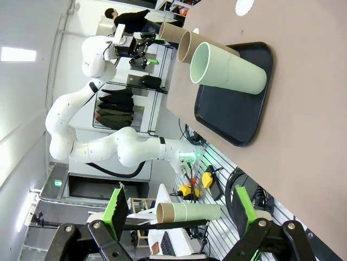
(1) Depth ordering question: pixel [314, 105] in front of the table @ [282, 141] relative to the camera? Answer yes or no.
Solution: yes
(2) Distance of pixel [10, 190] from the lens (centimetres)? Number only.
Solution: 233.8
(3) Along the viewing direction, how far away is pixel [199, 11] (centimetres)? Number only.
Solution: 81.3
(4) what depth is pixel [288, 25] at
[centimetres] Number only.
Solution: 33.6
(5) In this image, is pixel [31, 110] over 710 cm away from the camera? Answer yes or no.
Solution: no
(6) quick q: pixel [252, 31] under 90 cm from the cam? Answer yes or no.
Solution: yes
